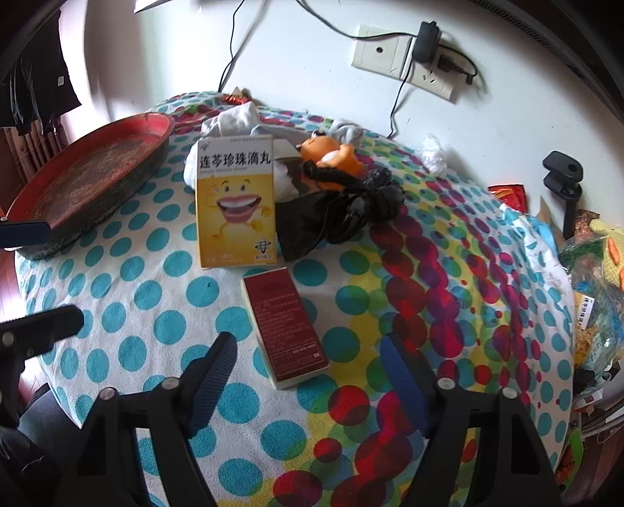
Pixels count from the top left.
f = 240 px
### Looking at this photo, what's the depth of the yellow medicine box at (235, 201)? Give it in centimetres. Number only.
14.0

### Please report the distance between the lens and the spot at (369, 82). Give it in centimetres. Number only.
30.1

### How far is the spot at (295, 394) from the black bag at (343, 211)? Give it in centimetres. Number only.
12.5

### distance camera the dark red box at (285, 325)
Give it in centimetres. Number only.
11.8

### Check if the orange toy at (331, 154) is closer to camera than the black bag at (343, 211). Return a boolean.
false

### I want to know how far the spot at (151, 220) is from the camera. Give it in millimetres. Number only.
188

